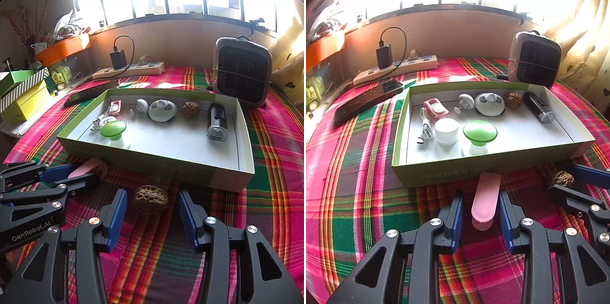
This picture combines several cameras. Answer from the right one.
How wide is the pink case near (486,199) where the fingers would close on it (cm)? 1.7
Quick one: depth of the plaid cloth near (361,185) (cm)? 11.8
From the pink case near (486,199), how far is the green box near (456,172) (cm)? 3.6
